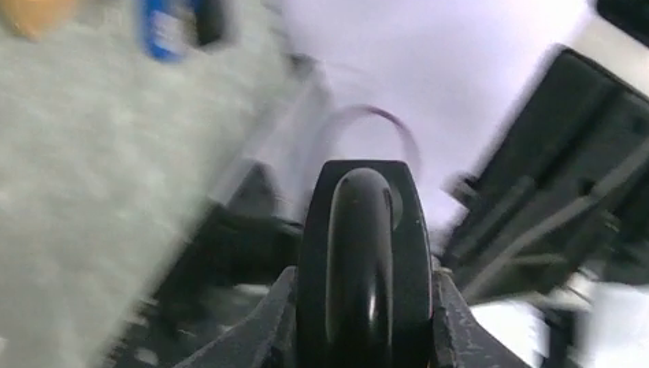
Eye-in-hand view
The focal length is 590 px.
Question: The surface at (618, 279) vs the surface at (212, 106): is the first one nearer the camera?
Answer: yes

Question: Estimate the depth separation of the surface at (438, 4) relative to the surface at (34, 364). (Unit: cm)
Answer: 26.9 cm

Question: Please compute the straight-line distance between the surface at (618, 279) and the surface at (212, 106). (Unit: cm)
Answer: 36.8 cm

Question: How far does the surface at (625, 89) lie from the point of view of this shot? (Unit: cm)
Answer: 23.1 cm

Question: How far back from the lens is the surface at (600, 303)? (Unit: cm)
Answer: 43.1 cm

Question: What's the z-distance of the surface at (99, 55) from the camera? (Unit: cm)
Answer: 42.7 cm

